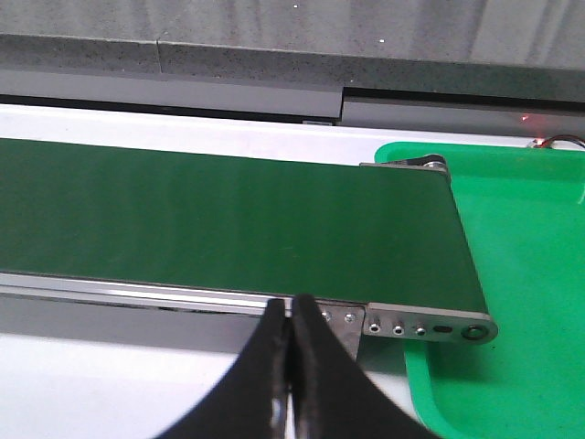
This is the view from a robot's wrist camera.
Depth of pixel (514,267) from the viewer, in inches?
15.7 in

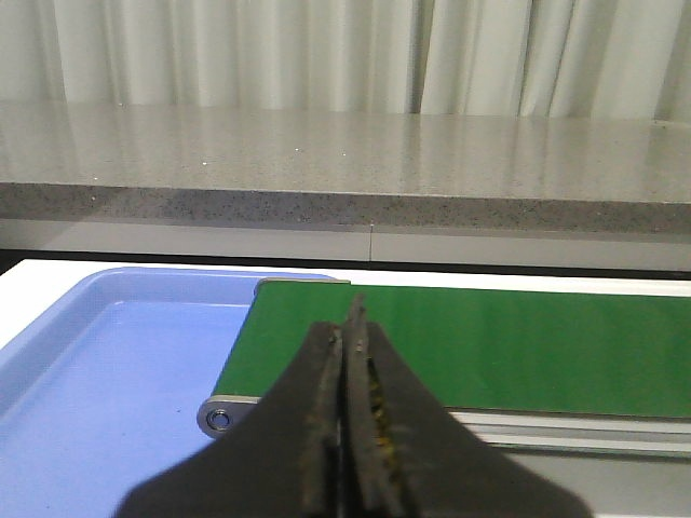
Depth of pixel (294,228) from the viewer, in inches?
24.3 in

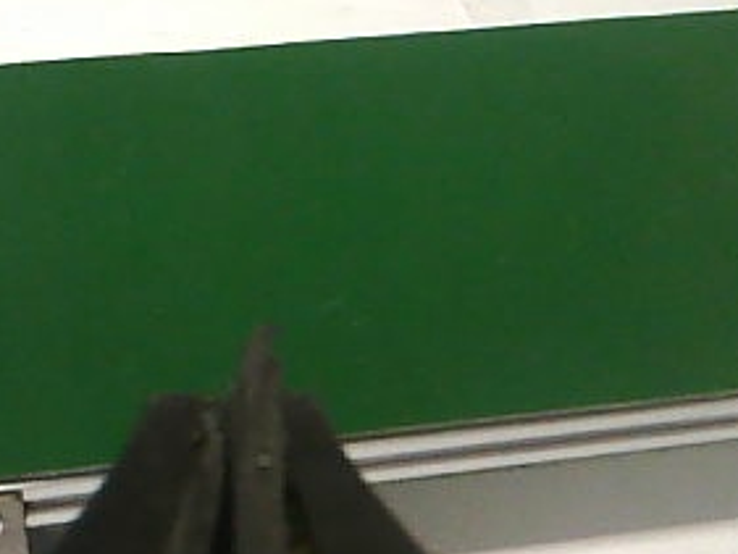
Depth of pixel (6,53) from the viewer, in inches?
19.4 in

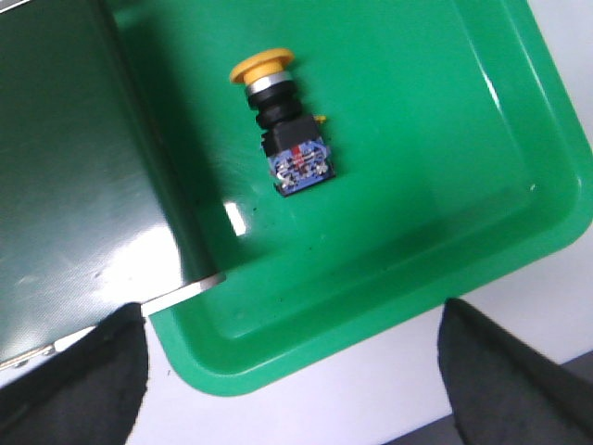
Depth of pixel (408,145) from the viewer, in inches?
11.2 in

